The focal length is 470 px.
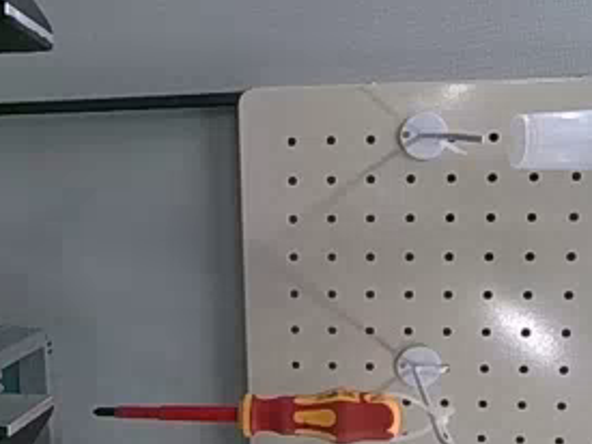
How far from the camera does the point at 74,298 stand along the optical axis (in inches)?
16.04

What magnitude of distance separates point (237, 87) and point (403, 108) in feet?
0.429

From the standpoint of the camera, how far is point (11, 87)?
0.384 metres

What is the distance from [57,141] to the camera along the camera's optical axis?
0.386 metres

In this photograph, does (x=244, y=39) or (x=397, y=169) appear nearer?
(x=397, y=169)

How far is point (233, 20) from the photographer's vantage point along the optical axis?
0.365 m

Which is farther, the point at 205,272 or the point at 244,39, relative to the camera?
the point at 205,272

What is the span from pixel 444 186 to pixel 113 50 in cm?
28.1

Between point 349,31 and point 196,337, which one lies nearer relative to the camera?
point 349,31

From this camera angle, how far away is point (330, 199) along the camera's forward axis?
1.143ft

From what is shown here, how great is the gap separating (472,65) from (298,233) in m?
0.185

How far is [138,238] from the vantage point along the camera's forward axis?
0.395 metres

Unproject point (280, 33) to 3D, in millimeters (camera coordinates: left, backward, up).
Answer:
(12, -364, 147)

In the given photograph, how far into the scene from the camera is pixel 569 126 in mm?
245

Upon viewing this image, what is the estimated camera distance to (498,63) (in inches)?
14.15

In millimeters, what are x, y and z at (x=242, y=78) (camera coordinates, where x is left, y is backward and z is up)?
(43, -371, 114)

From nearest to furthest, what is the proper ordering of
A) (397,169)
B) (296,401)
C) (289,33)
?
1. (296,401)
2. (397,169)
3. (289,33)

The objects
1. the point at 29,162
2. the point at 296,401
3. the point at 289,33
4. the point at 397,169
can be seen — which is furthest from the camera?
the point at 29,162

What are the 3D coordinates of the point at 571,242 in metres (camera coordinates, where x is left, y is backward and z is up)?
(-0.198, -0.340, -0.015)

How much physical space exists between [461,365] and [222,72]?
29.4 centimetres

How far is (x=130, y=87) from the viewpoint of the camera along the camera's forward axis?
37.7cm

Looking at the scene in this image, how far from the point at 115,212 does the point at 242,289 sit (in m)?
0.127

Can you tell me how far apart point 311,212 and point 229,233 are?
7.9 centimetres
